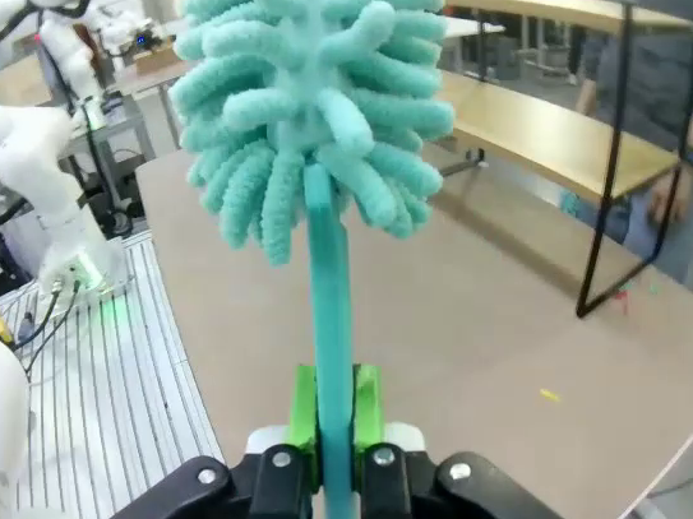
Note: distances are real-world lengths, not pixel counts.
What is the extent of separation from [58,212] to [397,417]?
0.800 metres

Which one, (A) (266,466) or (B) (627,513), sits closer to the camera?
(A) (266,466)

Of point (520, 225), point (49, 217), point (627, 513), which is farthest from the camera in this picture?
point (49, 217)

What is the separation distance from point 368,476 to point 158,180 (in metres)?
1.043

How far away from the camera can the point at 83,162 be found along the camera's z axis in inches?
91.91

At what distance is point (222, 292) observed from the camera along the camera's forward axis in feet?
2.084

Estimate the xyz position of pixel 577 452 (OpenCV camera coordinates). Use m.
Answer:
(0.217, 0.177, 0.367)

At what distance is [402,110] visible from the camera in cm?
10.3

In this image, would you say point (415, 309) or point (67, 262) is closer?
point (415, 309)

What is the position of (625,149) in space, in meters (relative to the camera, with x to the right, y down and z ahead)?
(0.350, -0.139, 0.494)

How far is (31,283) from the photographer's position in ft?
3.204

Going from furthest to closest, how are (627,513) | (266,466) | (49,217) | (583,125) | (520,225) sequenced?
1. (49,217)
2. (520,225)
3. (583,125)
4. (627,513)
5. (266,466)

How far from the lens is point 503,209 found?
2.330 ft

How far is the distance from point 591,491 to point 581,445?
50 mm

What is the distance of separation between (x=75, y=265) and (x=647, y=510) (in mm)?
1612

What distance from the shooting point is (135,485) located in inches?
21.33

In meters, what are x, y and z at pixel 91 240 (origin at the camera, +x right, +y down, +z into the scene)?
(-0.558, -0.045, 0.904)

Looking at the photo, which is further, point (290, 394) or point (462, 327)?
point (462, 327)

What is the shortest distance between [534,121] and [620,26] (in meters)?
0.279

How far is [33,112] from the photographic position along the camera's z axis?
774 mm

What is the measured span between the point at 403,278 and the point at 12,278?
2.123 meters

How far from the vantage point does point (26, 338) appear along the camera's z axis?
79.8cm

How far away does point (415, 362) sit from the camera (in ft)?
1.605
